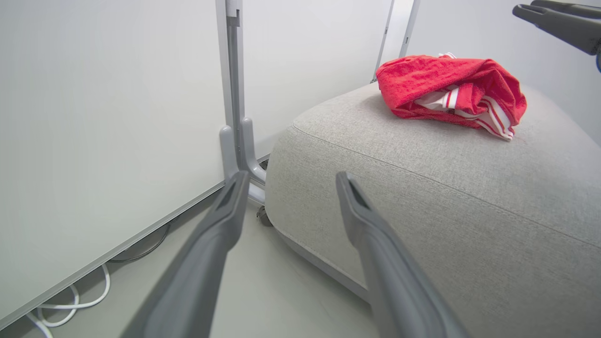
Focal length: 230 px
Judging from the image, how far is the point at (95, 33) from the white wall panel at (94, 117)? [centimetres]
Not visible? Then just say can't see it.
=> 12.4
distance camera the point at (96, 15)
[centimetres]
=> 31.2
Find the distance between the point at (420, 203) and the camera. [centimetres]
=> 28.2
